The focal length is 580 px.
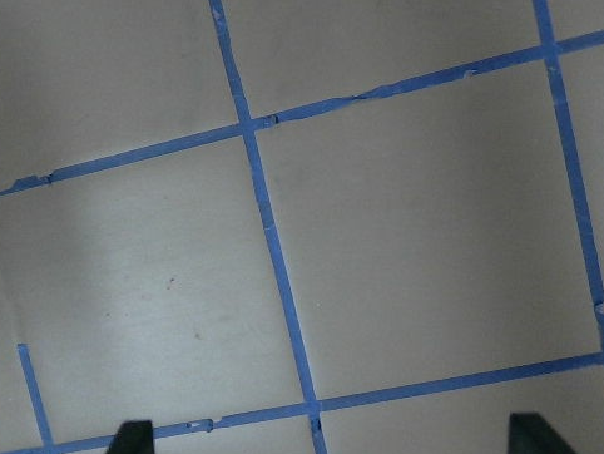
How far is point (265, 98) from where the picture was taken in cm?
46.9

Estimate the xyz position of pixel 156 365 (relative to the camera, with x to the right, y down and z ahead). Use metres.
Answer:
(-0.127, 0.121, 0.507)

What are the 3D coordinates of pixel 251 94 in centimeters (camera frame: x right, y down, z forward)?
(-4.1, -10.7, 47.0)

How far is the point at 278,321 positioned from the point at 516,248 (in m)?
0.20

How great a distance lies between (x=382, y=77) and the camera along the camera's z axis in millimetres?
456

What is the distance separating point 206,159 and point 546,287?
0.950ft

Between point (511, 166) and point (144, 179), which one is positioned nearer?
point (511, 166)

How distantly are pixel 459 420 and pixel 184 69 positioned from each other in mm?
364

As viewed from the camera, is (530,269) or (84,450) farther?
(84,450)

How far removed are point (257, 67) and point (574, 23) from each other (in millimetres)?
241

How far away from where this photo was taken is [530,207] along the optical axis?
0.45m

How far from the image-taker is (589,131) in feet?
1.45

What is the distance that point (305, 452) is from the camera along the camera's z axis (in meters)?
0.50

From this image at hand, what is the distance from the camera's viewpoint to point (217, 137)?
1.565 ft

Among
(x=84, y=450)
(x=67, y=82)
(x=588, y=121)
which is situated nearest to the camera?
(x=588, y=121)

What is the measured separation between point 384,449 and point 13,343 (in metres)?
0.34

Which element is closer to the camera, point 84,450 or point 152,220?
point 152,220

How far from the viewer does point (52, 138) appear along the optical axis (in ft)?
1.62

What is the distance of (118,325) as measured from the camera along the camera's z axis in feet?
1.66

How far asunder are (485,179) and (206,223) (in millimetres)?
227

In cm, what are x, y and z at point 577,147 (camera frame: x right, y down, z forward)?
(20.7, -6.0, 44.5)

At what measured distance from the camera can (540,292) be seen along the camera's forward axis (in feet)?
1.51

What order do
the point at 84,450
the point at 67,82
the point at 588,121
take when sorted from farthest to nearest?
the point at 84,450, the point at 67,82, the point at 588,121
